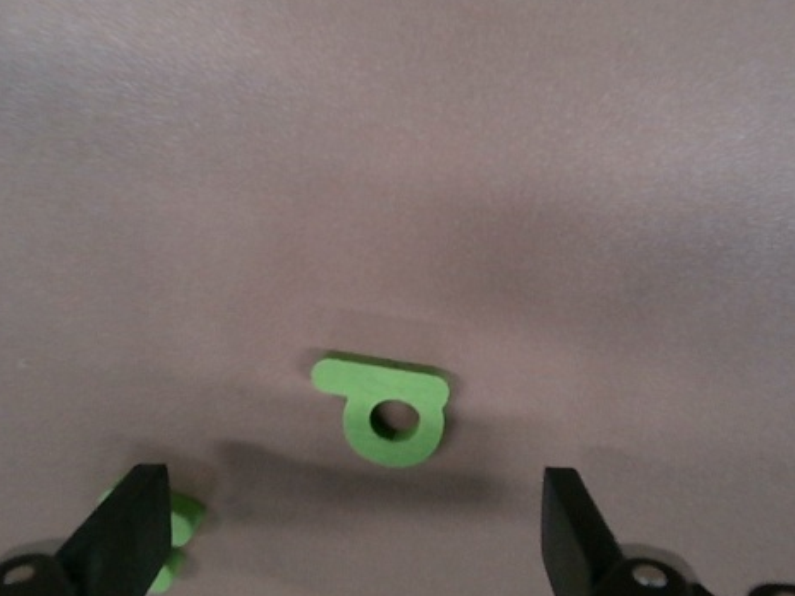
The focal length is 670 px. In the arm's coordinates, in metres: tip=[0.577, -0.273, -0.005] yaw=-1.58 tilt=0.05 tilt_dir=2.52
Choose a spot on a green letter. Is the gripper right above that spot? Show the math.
Green letter: pixel (383, 407)
Where the gripper would land: (356, 499)
Gap right in the picture ≈ 0.008 m
Gap up in the picture ≈ 0.025 m
Picture right, in the arm's axes = (cos(yaw), sin(yaw)) = (cos(-1.58), sin(-1.58)) = (-0.009, -1.000)
Picture up, in the arm's axes = (-sin(yaw), cos(yaw)) = (1.000, -0.009)
Move = gap right × picture right + gap up × picture up = 0.008 × (-0.009, -1.000) + 0.025 × (1.000, -0.009) = (0.025, -0.008) m
Goal = tip + move = (0.577, -0.273) + (0.025, -0.008) = (0.602, -0.281) m
Length of the move = √(0.025² + (-0.008)²) = 0.026 m
Lined up (within 0.02 m)? 0.026 ≥ 0.02, so no
